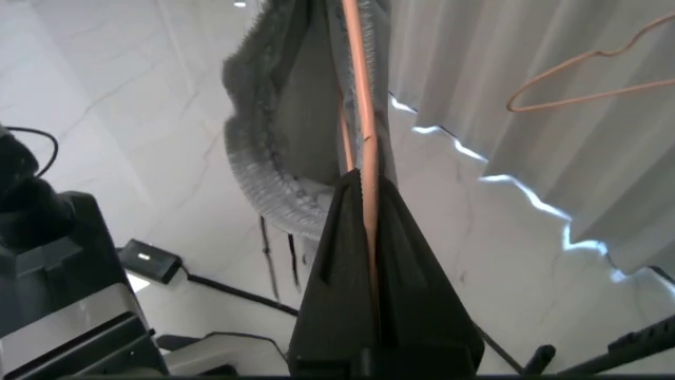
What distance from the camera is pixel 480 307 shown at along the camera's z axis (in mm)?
1137

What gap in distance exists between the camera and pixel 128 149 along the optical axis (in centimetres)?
157.2

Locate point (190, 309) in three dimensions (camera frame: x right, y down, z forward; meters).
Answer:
(-0.478, 0.396, 1.118)

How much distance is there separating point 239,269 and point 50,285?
779 mm

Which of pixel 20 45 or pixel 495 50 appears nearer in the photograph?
pixel 495 50

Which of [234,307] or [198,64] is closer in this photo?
[234,307]

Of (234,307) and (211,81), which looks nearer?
(234,307)

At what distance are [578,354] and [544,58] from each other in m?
0.947

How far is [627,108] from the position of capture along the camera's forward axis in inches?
39.91

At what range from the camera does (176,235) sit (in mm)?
1295

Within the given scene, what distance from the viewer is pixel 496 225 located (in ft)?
4.418

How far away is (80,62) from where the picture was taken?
78.99 inches

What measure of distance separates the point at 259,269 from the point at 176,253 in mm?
317

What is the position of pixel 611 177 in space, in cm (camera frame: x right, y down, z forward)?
(94.0, -4.0, 114.3)

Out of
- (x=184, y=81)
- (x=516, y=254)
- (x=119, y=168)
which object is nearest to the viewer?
(x=516, y=254)

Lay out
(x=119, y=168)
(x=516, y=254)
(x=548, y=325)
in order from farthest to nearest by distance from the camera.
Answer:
(x=119, y=168) → (x=516, y=254) → (x=548, y=325)

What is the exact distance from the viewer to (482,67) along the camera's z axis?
4.398ft

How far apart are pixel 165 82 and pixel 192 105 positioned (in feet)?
0.919

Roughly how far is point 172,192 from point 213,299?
0.530m

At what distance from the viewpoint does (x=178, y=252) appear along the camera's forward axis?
124.9 cm

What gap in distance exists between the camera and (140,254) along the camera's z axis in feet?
3.955

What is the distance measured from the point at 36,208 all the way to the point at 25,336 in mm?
164

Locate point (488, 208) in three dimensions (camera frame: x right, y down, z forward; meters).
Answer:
(0.634, 0.077, 1.399)
